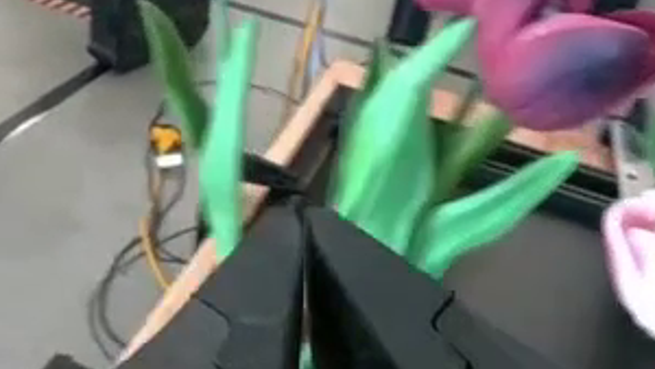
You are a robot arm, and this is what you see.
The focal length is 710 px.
> Distance from camera: which is greater, the point at 291,250 or the point at 129,97?
the point at 129,97
> Depth to the point at 182,291, please.
about 50.2 centimetres
> Depth to the point at 60,57, please.
about 238.9 centimetres
> Compare the point at 394,324 with the point at 129,287: which one is closer to the camera?
the point at 394,324
